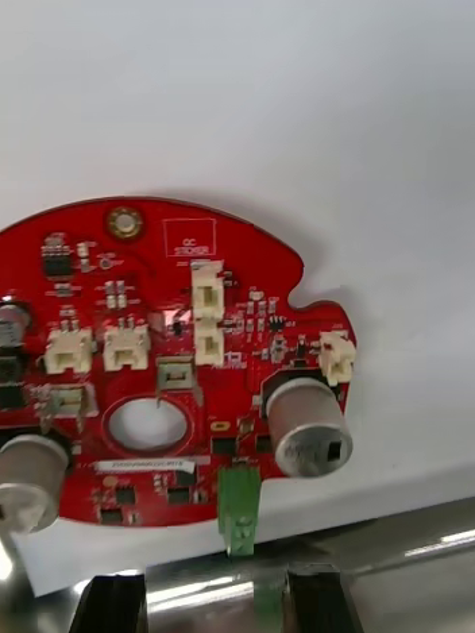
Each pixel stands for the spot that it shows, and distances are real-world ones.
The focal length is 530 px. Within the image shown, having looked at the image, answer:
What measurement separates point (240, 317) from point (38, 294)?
0.041m

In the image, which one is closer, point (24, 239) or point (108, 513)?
point (24, 239)

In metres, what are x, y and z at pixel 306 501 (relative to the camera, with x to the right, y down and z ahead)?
(0.019, 0.052, 0.146)

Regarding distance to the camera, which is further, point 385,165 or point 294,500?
point 294,500

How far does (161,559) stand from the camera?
15.0 cm

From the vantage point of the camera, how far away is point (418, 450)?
0.143 m

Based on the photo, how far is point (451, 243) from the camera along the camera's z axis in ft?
0.401

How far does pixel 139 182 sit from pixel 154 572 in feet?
0.363

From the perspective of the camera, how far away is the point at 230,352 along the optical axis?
0.115 m

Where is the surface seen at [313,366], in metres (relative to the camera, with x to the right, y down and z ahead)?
(0.017, 0.011, 0.119)

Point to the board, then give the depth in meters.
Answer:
[138, 367], 0.107 meters

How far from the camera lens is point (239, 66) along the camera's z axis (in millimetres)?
104

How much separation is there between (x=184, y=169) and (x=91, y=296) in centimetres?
3.2

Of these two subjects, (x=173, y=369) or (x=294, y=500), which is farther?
(x=294, y=500)

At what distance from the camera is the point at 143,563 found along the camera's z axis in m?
0.150

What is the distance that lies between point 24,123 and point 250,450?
0.288ft

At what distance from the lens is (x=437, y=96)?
0.110 meters

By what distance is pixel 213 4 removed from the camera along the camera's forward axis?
10.0 centimetres
